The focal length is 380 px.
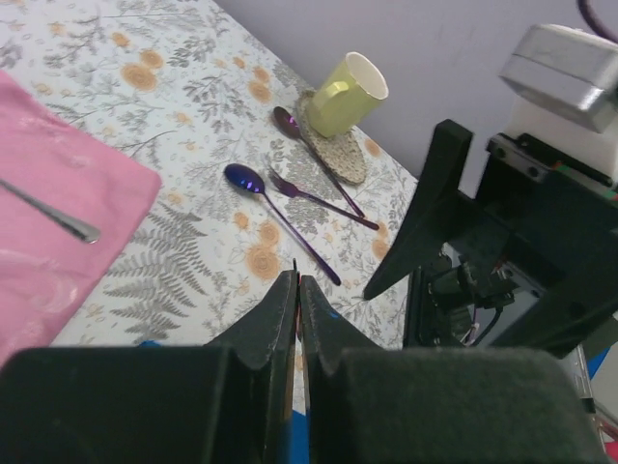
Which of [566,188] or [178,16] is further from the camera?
[178,16]

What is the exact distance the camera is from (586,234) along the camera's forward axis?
183mm

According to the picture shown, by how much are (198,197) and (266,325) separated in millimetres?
357

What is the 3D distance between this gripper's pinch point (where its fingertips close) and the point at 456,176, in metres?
0.13

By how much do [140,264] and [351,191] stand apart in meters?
0.35

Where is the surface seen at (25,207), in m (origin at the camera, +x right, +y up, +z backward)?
(-0.230, 0.023, -0.312)

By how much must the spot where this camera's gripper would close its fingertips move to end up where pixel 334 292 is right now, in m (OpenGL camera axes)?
(0.044, -0.055, -0.339)

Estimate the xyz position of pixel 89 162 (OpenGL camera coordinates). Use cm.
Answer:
(-20.0, 6.9, -35.5)

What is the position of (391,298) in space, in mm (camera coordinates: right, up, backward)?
(131, -91, -552)

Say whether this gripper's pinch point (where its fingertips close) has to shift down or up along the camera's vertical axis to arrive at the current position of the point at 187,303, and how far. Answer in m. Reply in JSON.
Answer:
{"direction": "down", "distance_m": 0.047}

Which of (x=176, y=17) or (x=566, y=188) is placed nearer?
(x=566, y=188)

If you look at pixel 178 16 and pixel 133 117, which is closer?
pixel 133 117

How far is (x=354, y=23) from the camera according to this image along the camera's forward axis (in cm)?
61.3

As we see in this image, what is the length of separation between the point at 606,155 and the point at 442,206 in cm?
8.5

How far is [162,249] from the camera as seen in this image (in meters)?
0.37

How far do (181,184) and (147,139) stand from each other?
6.2 centimetres

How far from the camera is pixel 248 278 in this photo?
419 mm

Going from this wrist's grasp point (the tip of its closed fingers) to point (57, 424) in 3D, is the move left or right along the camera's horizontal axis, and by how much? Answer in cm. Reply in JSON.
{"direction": "left", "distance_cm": 1.8}

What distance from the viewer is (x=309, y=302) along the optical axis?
0.354 feet

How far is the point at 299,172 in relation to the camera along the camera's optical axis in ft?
1.79

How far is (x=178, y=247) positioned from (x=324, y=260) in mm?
197

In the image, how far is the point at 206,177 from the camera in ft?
1.45

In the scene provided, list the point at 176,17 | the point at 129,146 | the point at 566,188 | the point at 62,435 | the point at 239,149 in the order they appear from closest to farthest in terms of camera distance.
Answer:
the point at 62,435 → the point at 566,188 → the point at 129,146 → the point at 239,149 → the point at 176,17

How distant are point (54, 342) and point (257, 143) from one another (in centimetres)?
33.7

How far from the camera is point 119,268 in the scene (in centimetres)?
34.1

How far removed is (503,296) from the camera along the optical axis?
505 millimetres

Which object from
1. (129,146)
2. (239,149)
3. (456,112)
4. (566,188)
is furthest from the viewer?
(456,112)
